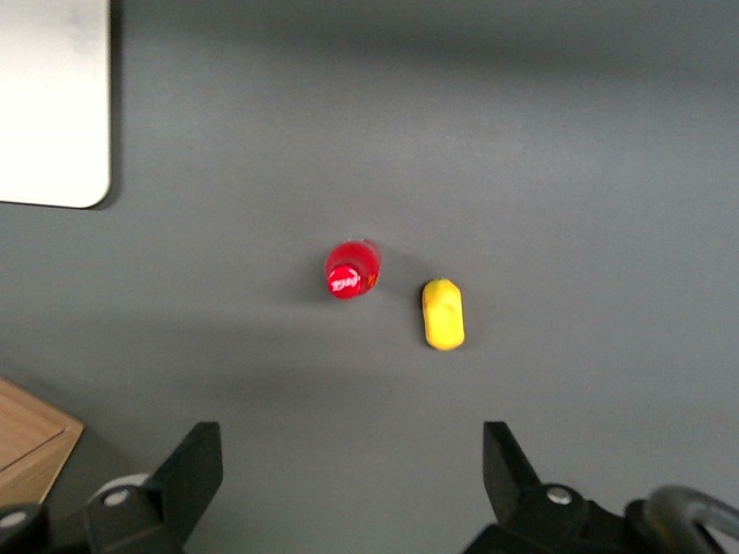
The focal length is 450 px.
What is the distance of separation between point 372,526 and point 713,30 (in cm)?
71.2

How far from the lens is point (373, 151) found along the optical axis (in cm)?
50.8

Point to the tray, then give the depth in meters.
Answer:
(52, 104), 0.503 meters

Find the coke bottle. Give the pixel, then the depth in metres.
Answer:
[350,276], 0.341 metres

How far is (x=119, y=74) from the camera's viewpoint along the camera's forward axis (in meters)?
0.499

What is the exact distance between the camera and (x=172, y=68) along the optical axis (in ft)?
1.630

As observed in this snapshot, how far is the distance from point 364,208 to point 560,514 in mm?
449

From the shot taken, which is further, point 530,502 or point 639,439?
point 639,439

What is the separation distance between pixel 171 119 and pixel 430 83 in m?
0.297

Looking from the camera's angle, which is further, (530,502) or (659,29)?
(659,29)

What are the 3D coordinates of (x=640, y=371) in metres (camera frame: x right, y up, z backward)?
(0.326, -0.115, -0.542)

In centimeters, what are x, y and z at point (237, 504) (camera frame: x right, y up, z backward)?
(-18.0, -29.7, -57.5)

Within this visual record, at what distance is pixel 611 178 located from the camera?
509 mm

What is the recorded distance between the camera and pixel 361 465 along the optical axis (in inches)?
22.24

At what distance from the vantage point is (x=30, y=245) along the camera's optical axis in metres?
0.529

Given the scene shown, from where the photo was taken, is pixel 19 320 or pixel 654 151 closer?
pixel 654 151

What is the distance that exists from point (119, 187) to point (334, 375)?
338 millimetres

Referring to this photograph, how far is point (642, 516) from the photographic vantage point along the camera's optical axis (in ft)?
0.305

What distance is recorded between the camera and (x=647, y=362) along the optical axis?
541 mm
